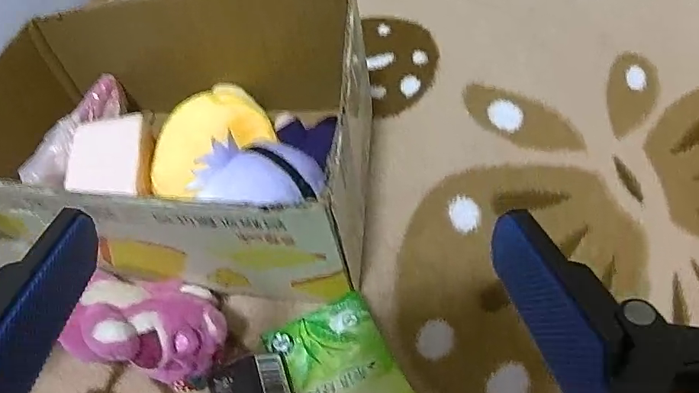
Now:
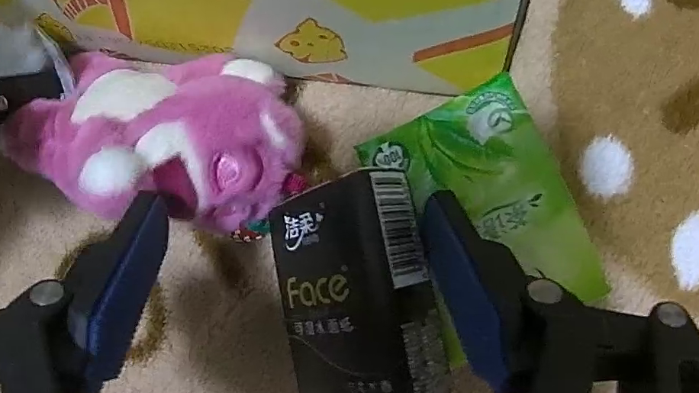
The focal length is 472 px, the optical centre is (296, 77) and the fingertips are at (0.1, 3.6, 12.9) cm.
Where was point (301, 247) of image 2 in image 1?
out of view
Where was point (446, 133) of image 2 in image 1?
[316, 327]
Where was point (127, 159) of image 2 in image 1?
[124, 327]
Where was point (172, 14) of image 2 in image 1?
[141, 259]
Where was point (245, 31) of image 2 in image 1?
[187, 270]
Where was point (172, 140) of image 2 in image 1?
[150, 321]
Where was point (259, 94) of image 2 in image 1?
[202, 303]
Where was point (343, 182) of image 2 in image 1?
[245, 361]
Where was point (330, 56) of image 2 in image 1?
[241, 284]
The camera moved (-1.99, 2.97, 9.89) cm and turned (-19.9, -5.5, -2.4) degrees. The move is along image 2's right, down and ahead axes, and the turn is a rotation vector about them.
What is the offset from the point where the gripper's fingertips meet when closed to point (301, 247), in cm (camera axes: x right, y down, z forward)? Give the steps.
Same point in image 1: out of view, so can't triangulate
Depth ≈ 12.2 cm
Right of the camera ≈ 0.1 cm
Down from the camera ≈ 4.6 cm
From the fingertips = (right, down, depth) - fingertips = (0.1, 4.6, 12.2) - (0.1, 3.6, 12.9) = (0.0, 1.0, -0.7) cm
Would the fingertips close on that exact spot? yes
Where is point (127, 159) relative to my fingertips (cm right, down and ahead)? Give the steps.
Same point in image 1: (124, 327)
Lens distortion: too large to triangulate
Depth ≈ 12.4 cm
Right of the camera ≈ -4.7 cm
Down from the camera ≈ 2.3 cm
From the fingertips = (right, down, depth) - fingertips = (-4.7, 2.3, 12.4) - (0.1, 3.6, 12.9) = (-4.8, -1.3, -0.5) cm
Would the fingertips close on that exact spot? maybe
